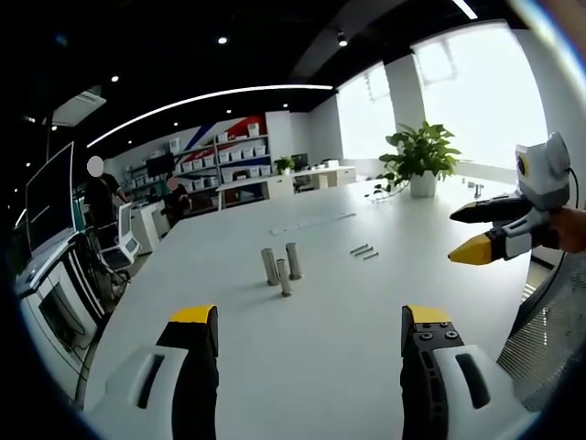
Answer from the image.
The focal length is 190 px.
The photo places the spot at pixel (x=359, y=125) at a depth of 11.9 feet.
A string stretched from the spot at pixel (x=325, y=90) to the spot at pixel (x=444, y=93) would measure 10.7 feet.
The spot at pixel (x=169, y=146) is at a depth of 13.2 feet.
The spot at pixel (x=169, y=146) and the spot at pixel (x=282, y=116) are 10.9 feet apart.
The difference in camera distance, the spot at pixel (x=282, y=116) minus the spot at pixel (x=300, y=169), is 4.0 feet.
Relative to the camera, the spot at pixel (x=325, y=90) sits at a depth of 13.5 feet.
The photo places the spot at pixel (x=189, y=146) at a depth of 14.2 feet.
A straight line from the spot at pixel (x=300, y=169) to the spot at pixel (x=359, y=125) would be 5.2 feet long.
